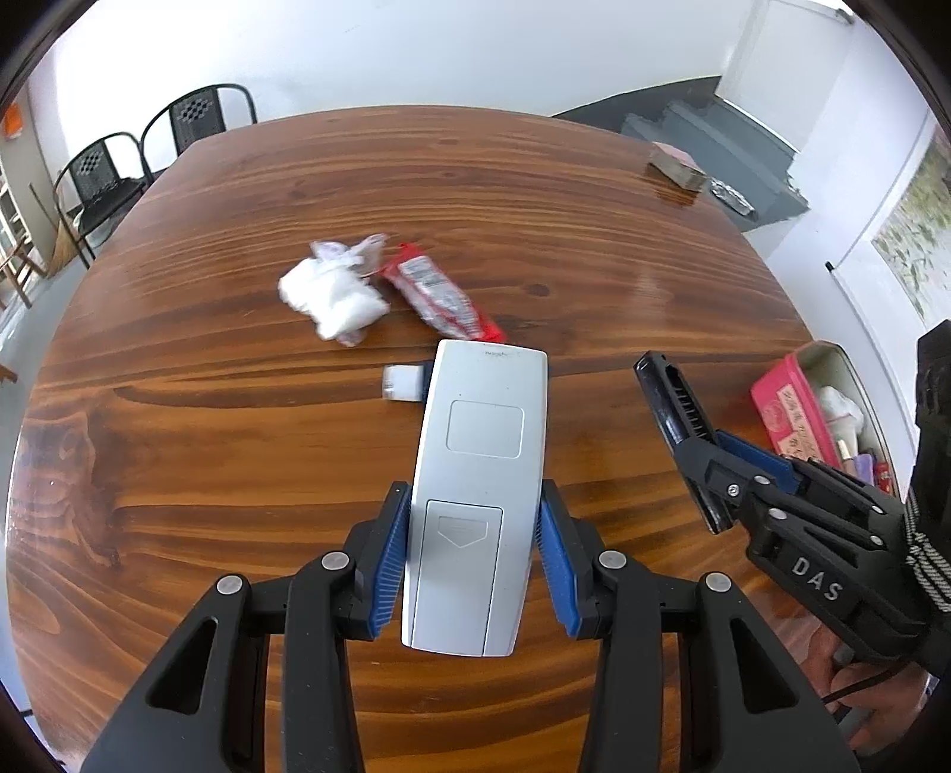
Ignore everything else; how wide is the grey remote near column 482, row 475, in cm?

That'd be about 3.8 centimetres.

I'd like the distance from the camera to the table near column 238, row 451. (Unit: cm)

Its depth is about 18.8 centimetres.

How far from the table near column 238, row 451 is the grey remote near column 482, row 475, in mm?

I get 165 millimetres.

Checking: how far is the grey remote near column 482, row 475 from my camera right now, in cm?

Close to 10.6 centimetres.

